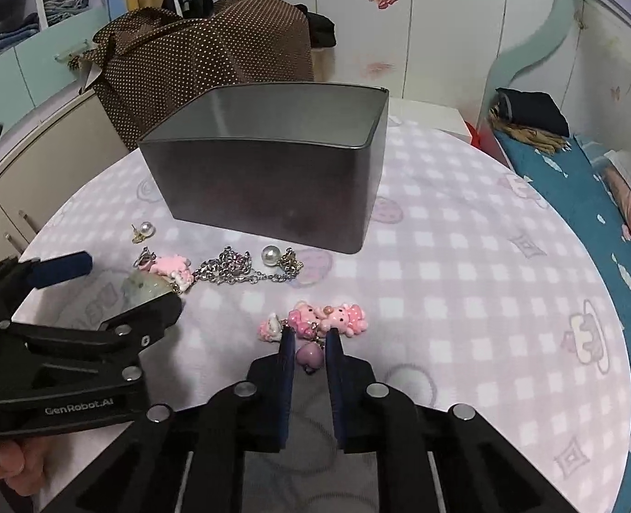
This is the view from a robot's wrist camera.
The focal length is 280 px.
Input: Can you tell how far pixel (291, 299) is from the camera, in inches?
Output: ~5.7 in
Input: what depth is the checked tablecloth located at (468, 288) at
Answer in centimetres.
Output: ~14.2 cm
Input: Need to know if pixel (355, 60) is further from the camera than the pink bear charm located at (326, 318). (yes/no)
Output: yes
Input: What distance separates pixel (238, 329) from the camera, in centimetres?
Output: ~13.6 cm
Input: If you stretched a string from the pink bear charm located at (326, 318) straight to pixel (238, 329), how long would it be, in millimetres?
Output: ~45 mm
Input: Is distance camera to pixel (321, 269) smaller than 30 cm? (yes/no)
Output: yes
